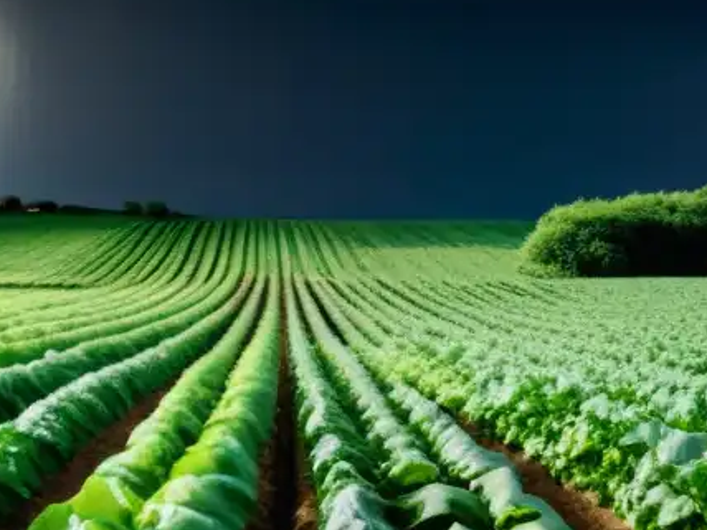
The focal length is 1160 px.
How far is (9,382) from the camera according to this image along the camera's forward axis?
624 inches

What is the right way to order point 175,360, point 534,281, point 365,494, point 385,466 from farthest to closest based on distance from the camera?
point 534,281
point 175,360
point 385,466
point 365,494

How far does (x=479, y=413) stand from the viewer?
15.6 meters

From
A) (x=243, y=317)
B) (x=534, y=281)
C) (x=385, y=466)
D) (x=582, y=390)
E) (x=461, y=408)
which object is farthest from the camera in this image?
(x=534, y=281)

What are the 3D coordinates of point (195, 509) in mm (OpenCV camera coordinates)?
(-930, 1417, 6903)

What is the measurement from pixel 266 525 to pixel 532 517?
3.51 metres

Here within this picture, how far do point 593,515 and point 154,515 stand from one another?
5.97m

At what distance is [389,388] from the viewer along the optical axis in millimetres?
20192

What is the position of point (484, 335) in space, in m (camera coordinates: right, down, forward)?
(3.40, 1.84, 32.46)

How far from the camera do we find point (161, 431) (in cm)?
1060

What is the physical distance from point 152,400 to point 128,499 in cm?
1335

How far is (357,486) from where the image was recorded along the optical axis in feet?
26.3

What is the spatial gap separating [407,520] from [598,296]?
52.9 meters

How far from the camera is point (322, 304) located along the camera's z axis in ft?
188

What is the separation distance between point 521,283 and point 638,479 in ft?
197

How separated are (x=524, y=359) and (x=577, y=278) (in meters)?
60.4

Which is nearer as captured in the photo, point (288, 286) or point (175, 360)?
point (175, 360)

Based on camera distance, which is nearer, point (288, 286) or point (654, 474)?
point (654, 474)

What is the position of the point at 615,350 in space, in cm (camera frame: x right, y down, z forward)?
(532, 172, 2568)

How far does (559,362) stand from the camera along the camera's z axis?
2185 cm

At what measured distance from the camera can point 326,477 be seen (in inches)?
362

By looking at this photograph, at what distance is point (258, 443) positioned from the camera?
41.8ft

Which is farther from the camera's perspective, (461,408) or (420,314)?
(420,314)
